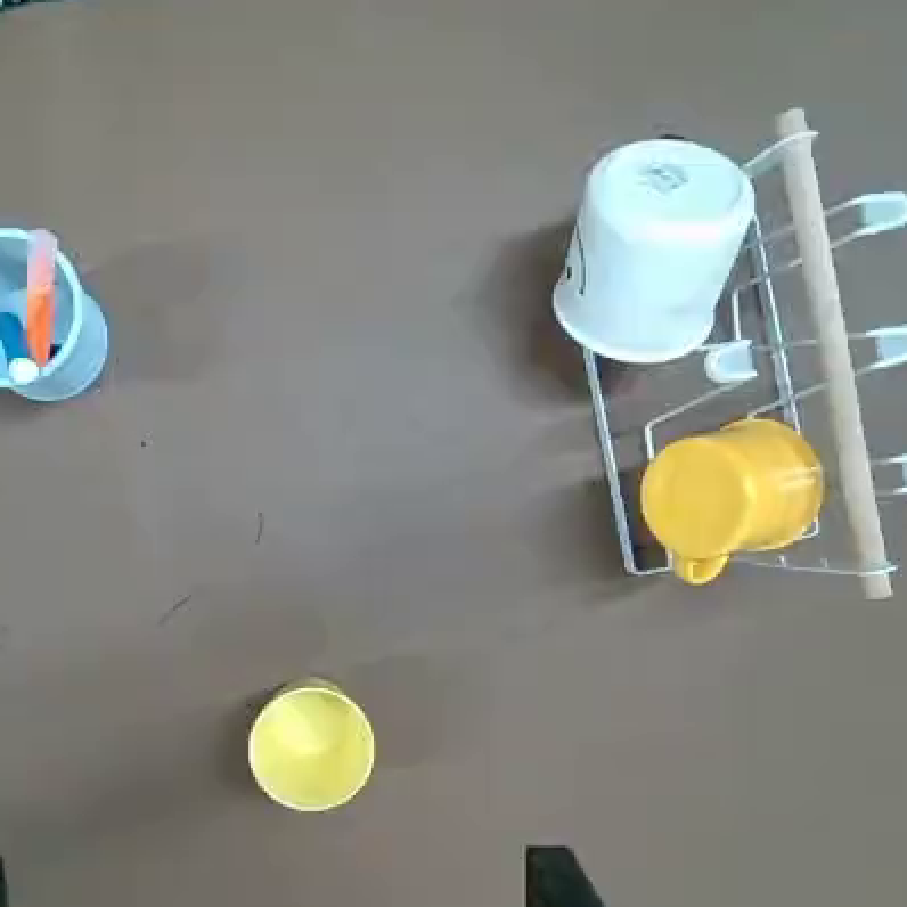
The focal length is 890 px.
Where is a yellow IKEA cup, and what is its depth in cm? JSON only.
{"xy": [737, 488], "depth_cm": 44.5}
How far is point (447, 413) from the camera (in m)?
0.606
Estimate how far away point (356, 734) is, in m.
0.573
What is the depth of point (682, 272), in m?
0.453
